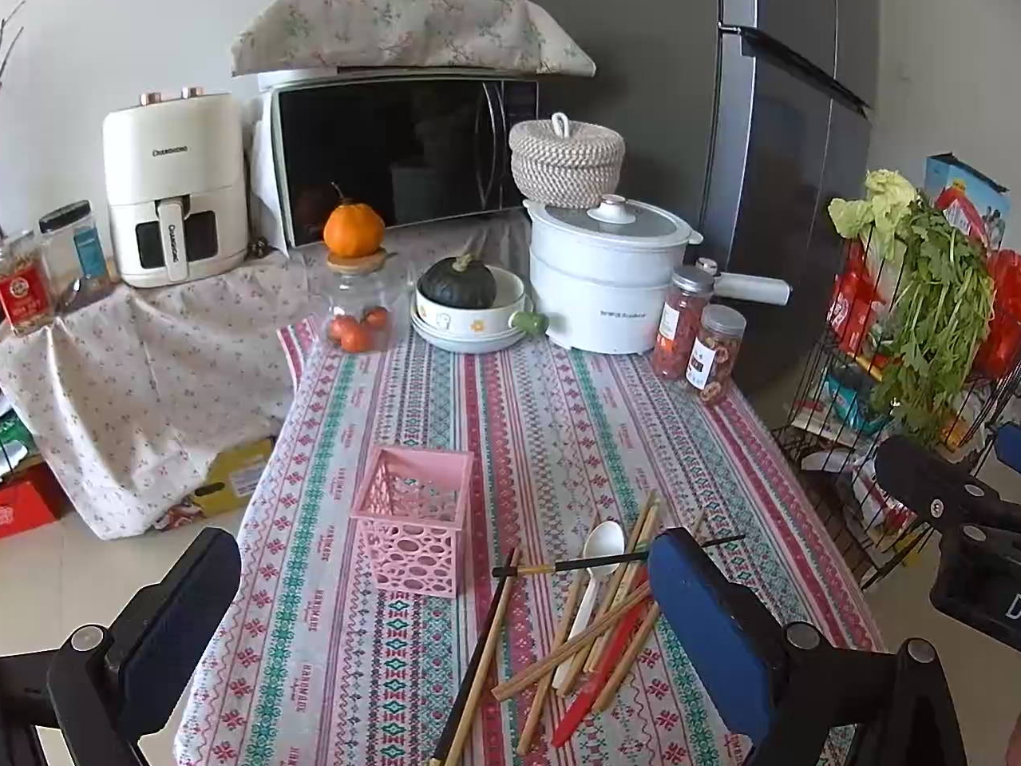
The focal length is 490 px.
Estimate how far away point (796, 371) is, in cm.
121.9
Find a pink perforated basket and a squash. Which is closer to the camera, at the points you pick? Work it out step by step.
Pink perforated basket: at (402, 542), depth: about 34.0 cm
Squash: at (460, 283), depth: about 63.5 cm
Comparison: 34.0 < 63.5
Closer: pink perforated basket
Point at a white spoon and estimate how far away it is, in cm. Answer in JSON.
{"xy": [606, 538], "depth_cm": 40.7}
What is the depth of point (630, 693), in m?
0.293
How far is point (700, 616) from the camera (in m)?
0.081
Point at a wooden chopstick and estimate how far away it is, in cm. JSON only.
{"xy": [468, 679], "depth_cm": 31.1}
